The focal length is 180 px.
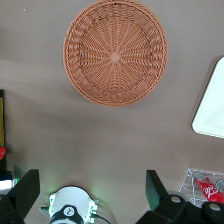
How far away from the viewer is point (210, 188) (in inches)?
24.31

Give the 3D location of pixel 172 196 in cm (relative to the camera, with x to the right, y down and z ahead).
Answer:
(3.6, 5.0, 10.7)

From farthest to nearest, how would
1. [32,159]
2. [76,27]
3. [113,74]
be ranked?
[32,159], [113,74], [76,27]

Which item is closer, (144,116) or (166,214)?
(166,214)

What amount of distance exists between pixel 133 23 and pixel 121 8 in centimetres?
5.6

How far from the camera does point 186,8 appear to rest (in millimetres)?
517

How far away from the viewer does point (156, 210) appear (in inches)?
3.69

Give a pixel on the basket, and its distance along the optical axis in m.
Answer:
(115, 52), 0.542 m

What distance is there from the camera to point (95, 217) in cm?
73.5

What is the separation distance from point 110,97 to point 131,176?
34.0cm

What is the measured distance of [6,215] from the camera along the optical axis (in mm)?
86

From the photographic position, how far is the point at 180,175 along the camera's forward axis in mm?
709

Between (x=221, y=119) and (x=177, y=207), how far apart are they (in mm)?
632

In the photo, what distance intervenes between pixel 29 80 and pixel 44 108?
102 mm

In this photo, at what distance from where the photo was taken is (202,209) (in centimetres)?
9.7

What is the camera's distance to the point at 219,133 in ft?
2.117

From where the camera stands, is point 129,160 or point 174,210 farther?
point 129,160

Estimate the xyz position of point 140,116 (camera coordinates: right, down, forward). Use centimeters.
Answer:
(9.8, 1.7, 62.6)
